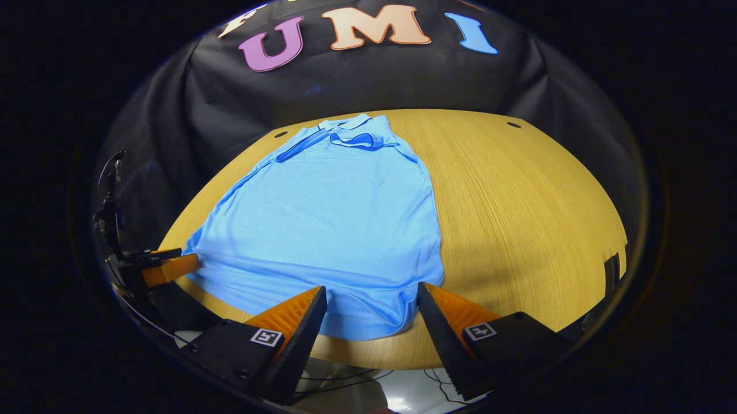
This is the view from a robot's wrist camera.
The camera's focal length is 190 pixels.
[request] Compare the depth of the spot at pixel 228,163 and the spot at pixel 298,240. Which is farther?
[reply] The spot at pixel 228,163 is the more distant one.
[request] What is the distance between the camera and the table @ 518,213? Roughly is fine.
[reply] About 17 cm from the camera.
[request] am i right that the spot at pixel 325,248 is further from camera than the spot at pixel 274,217
[reply] No.
